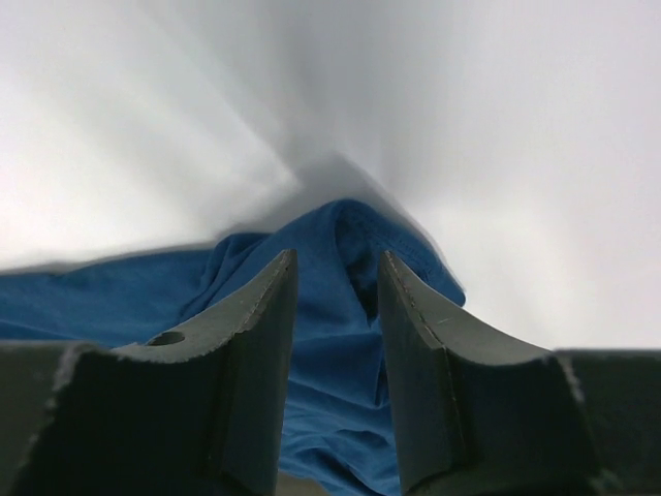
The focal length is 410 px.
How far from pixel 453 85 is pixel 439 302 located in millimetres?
73

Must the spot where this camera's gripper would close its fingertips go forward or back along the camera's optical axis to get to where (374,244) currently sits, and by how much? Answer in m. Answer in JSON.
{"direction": "forward", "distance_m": 0.028}

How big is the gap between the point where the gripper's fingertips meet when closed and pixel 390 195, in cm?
4.6

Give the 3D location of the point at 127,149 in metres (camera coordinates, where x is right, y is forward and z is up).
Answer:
(-0.086, 0.166, 0.042)

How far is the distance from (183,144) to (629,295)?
201mm

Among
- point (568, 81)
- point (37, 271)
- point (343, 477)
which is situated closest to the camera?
point (568, 81)

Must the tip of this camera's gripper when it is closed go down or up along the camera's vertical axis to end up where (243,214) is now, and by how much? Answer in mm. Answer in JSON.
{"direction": "up", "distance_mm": 33}

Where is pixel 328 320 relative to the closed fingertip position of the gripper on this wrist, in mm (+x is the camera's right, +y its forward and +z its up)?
(-2, 52, -18)

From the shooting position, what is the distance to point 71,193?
0.189 meters

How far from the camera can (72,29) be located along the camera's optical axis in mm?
138

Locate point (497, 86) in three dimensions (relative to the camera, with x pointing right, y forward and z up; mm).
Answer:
(51, 127, 52)

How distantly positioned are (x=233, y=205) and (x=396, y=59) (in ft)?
0.296

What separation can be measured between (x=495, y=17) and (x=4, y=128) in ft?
0.644

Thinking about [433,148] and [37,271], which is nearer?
[433,148]

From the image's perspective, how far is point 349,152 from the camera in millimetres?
150

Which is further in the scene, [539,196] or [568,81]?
[539,196]

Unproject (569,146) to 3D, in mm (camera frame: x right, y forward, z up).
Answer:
(80, 137, 36)

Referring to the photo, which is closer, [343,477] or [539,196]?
[539,196]

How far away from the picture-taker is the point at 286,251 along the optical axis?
0.509 feet

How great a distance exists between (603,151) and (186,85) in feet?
0.482

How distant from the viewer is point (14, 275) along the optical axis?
0.802ft

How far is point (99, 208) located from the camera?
0.192 meters

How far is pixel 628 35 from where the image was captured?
0.114m

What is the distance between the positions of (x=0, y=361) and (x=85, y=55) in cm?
14.6

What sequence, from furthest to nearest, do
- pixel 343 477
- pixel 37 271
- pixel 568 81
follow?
1. pixel 343 477
2. pixel 37 271
3. pixel 568 81

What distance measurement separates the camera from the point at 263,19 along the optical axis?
0.125 meters

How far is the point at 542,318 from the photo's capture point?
195 mm
